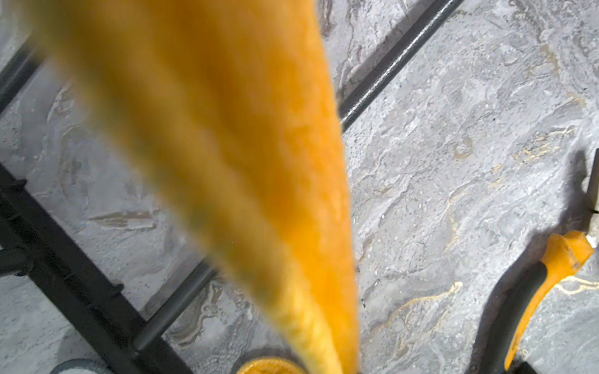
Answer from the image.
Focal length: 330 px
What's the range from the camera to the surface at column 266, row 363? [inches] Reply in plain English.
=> It's 9.0 inches away.
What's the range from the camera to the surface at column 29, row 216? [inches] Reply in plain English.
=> It's 10.4 inches away.
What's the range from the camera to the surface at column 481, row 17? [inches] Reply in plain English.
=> It's 8.1 inches away.
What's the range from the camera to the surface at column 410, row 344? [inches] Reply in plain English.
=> It's 8.4 inches away.
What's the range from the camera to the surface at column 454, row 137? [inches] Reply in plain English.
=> It's 8.2 inches away.
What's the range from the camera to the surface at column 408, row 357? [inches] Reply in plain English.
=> It's 8.4 inches away.
